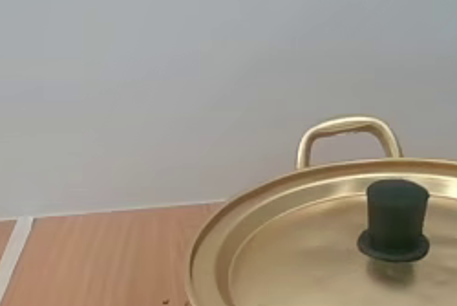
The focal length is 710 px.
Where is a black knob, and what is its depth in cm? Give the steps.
Location: (395, 200)
Opposite edges: (393, 180), (393, 261)
Span in the image = 261 - 180 = 81 px
Actual span ≈ 3.1 cm
Distance from the camera = focal length * actual span / span in the image = 710 * 3.1 / 81 = 27.2 cm
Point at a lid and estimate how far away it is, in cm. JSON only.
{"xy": [368, 277], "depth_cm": 26.2}
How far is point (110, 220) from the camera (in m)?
0.486
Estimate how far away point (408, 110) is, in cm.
46.4
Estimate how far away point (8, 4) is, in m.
0.430
